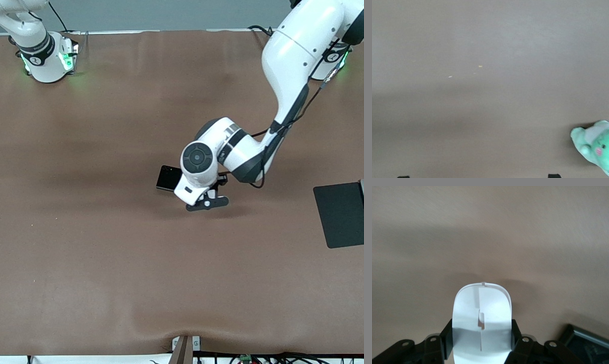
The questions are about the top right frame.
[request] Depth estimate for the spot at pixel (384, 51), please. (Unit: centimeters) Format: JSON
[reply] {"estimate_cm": 58.8}
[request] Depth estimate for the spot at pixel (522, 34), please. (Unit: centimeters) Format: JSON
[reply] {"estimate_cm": 57.5}
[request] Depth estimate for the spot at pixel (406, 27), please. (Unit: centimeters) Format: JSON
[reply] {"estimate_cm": 57.8}
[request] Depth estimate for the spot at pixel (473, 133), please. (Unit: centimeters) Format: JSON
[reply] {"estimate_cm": 61.2}
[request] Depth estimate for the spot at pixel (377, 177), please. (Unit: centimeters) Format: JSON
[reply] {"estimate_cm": 63.3}
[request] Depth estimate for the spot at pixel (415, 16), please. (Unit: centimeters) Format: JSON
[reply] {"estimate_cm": 57.4}
